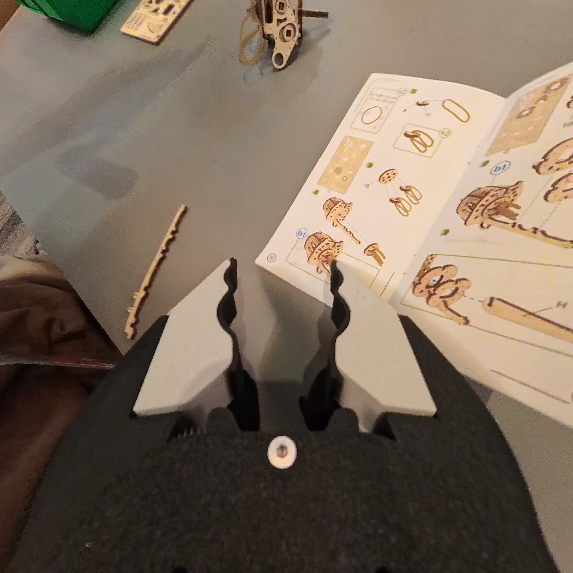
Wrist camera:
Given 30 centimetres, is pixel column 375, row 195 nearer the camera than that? Yes
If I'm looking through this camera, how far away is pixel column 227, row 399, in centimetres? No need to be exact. ~7 centimetres
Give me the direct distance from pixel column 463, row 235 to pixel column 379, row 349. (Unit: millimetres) ~94 millimetres
